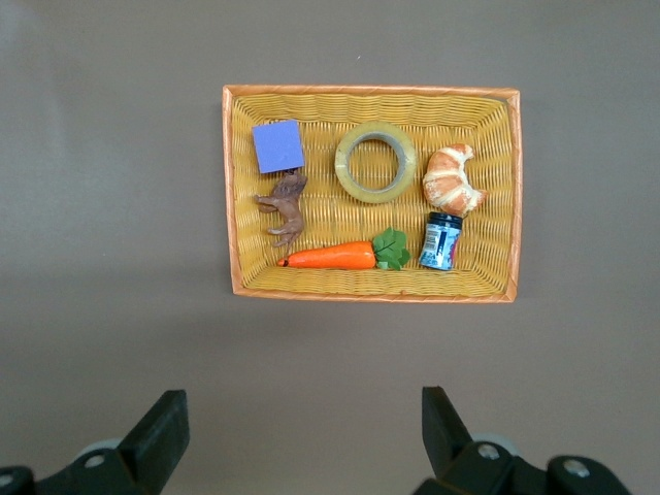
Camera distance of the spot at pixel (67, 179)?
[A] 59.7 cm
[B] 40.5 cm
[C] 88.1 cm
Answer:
A
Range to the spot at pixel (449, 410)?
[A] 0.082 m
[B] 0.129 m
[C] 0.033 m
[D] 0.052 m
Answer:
B
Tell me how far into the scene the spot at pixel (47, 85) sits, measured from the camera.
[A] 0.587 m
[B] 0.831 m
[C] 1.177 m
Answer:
A
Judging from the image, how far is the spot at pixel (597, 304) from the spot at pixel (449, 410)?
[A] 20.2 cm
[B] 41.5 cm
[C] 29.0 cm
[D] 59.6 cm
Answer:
D
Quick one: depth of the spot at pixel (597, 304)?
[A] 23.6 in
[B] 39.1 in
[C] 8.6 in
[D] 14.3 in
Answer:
A
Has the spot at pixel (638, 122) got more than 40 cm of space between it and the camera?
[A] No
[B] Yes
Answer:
B
